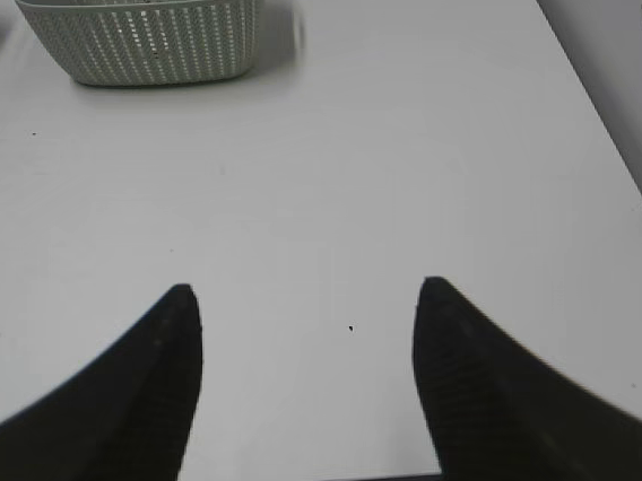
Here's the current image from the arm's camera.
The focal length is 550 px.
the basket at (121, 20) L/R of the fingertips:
left
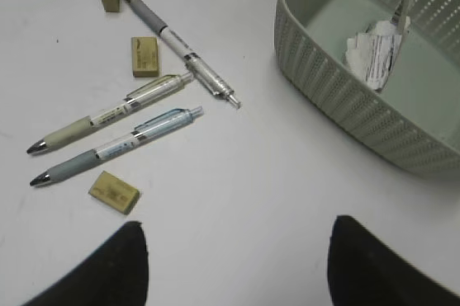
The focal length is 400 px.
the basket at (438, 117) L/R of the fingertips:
right
